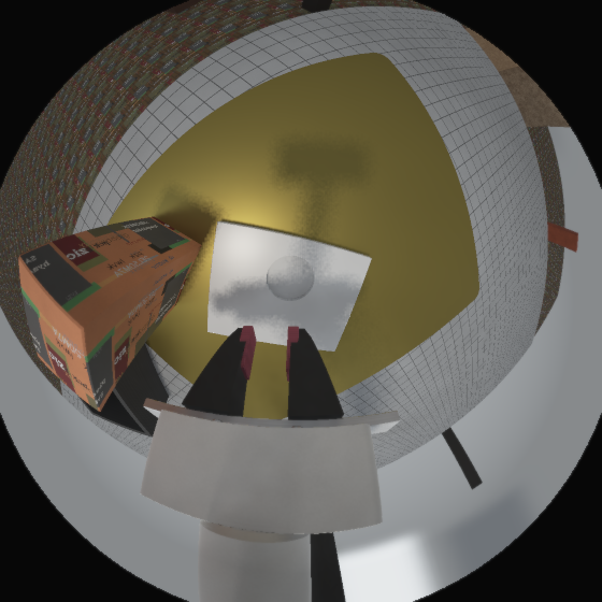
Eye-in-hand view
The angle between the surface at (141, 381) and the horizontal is 90 degrees.
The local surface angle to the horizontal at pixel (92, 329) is 90 degrees.
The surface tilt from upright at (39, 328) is 90 degrees.
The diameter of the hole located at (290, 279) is 4 centimeters.
